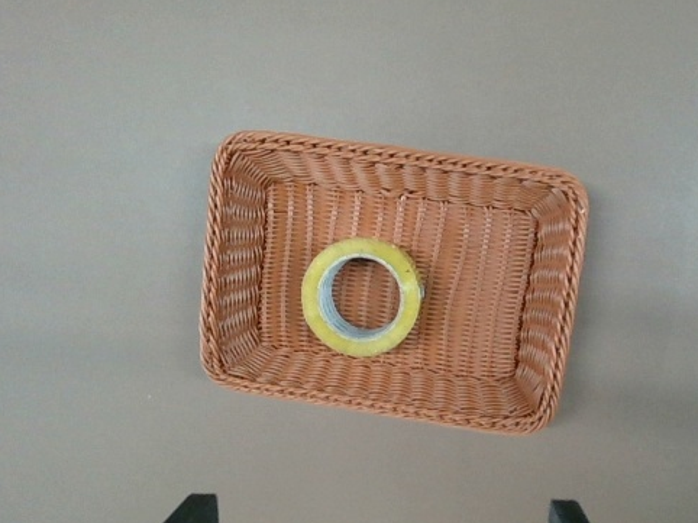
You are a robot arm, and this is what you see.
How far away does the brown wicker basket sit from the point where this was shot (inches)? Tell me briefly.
22.2 inches, roughly.
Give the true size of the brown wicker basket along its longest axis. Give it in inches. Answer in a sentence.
My estimate is 13.6 inches.
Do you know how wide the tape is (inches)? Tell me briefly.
roughly 4.6 inches
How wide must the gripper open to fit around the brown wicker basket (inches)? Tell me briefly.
About 9.7 inches, judging by the image.
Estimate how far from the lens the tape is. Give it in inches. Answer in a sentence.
Its depth is about 21.6 inches.
